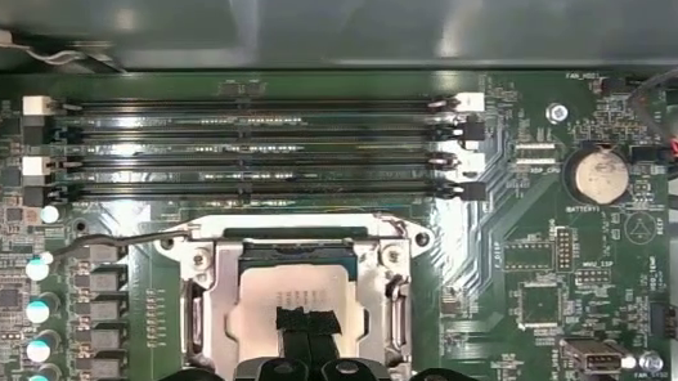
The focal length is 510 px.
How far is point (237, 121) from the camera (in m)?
0.190
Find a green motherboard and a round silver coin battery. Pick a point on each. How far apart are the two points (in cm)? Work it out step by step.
Green motherboard: pixel (508, 247), depth: about 19.2 cm
Round silver coin battery: pixel (591, 174), depth: about 18.7 cm
Offset in the image plane: about 4.0 cm
Depth offset = 19.2 - 18.7 = 0.5 cm
Total distance = sqrt(offset in the image plane^2 + depth offset^2) = sqrt(4.0^2 + 0.5^2) = 4.0 cm
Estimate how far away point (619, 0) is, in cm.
10.8
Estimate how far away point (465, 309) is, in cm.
19.2
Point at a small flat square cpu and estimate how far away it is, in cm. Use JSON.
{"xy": [297, 288], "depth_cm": 18.2}
